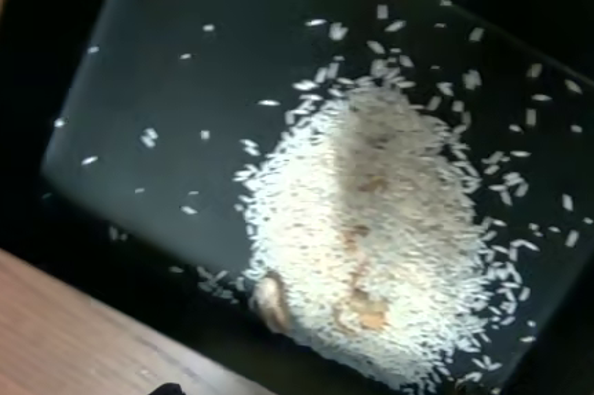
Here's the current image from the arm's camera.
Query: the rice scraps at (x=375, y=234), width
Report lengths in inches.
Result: 4 in
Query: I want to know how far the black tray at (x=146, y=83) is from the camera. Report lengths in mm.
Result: 204 mm
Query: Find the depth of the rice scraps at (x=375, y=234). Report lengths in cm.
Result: 20 cm
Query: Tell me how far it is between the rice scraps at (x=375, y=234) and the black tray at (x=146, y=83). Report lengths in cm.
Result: 13 cm
